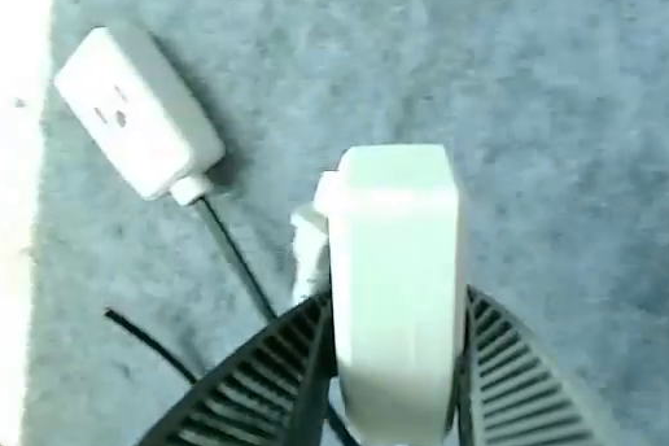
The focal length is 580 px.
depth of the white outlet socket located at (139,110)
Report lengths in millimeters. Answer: 178 mm.
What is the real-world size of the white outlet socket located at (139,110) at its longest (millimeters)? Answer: 52 mm.
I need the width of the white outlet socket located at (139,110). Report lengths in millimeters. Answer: 35 mm.
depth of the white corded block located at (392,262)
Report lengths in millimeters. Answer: 100 mm.
